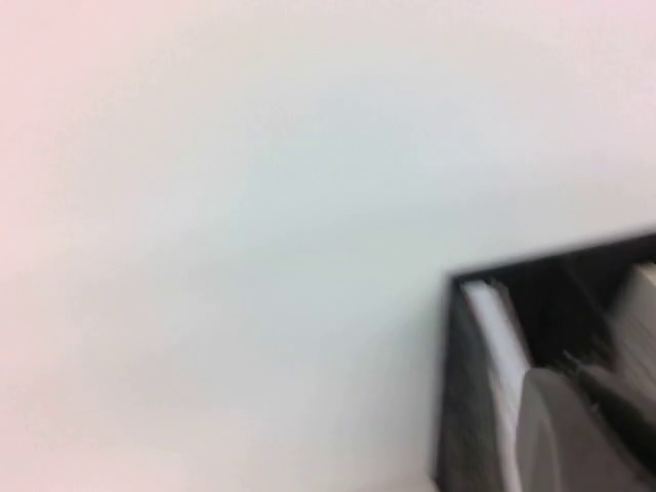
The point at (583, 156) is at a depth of 42.8 cm.
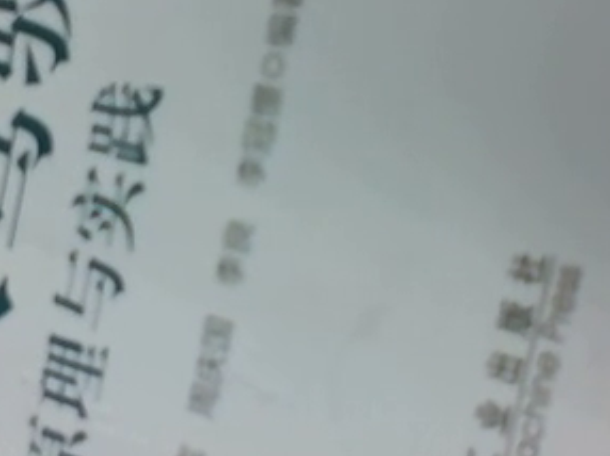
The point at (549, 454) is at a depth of 12.0 cm.
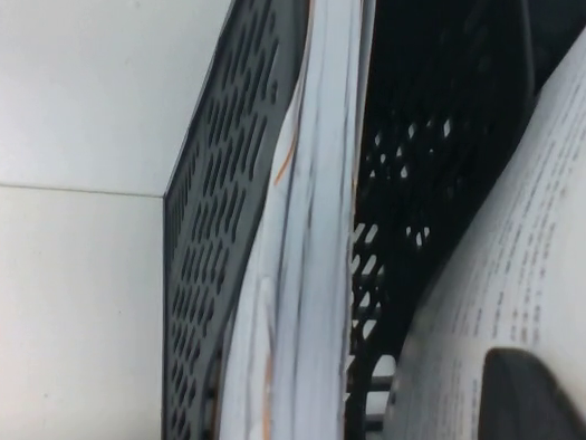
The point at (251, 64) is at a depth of 23.4 cm.
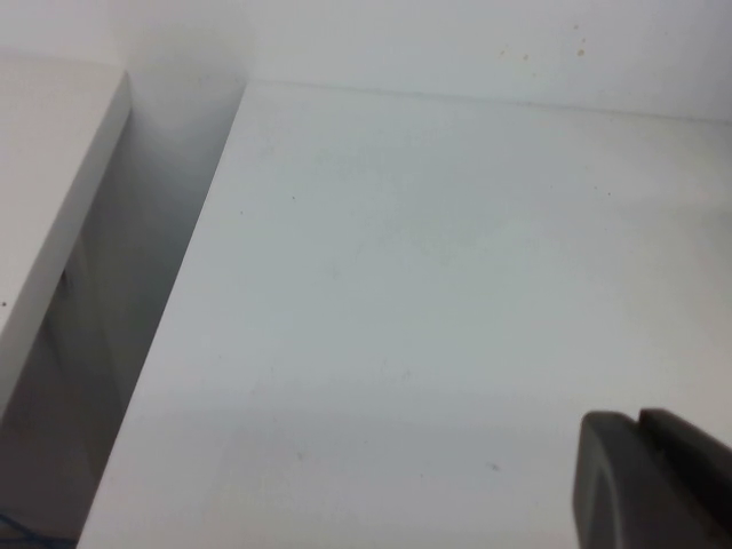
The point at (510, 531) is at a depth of 28.1 cm.
